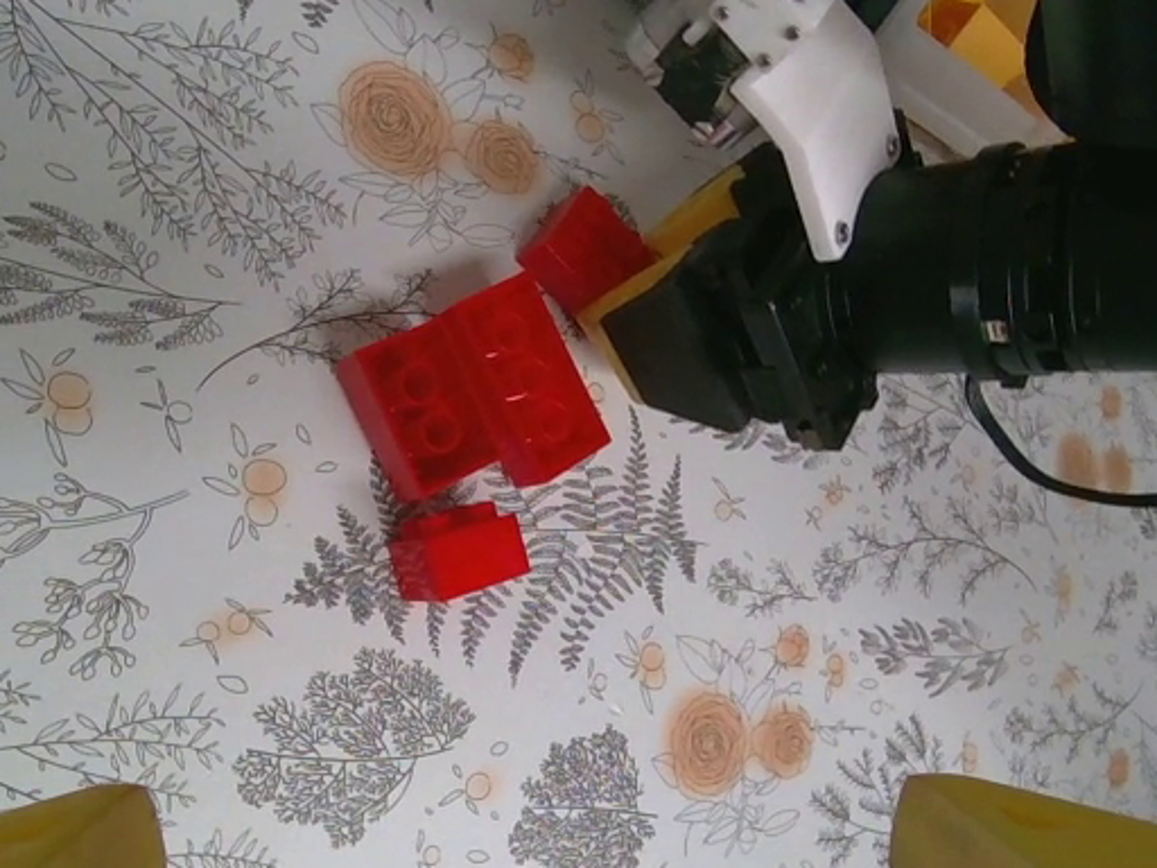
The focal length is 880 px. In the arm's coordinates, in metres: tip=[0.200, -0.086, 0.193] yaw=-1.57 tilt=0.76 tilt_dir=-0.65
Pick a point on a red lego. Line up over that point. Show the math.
Red lego: at (453, 552)
Spot straight below the gripper: (206, 693)
Gap right in the image ≈ 0.062 m
Gap up in the image ≈ 0.039 m
Image right, in the arm's axes = (cos(yaw), sin(yaw)) = (cos(-1.57), sin(-1.57)) = (0.001, -1.000)
Image up, in the arm's axes = (-sin(yaw), cos(yaw)) = (1.000, 0.001)
Move = gap right × image right + gap up × image up = 0.062 × (0.001, -1.000) + 0.039 × (1.000, 0.001) = (0.039, -0.062) m
Goal = tip + move = (0.200, -0.086) + (0.039, -0.062) = (0.239, -0.148) m
Length of the move = √(0.039² + (-0.062)²) = 0.073 m
Lined up before moving (within 0.02 m)? 0.073 ≥ 0.02, so no
